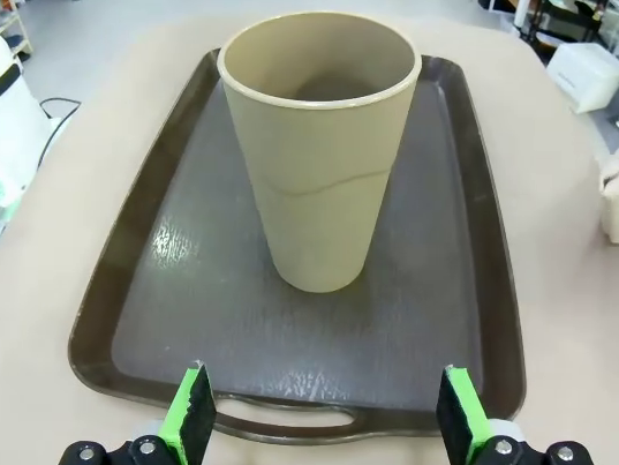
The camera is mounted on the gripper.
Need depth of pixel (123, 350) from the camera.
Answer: 0.259 m, roughly.
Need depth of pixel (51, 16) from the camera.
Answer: 3.014 m, roughly.
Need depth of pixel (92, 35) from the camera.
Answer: 2.557 m, roughly.
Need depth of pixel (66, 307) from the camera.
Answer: 0.282 m, roughly.
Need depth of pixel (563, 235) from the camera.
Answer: 0.309 m, roughly.
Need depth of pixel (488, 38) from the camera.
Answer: 0.522 m, roughly.
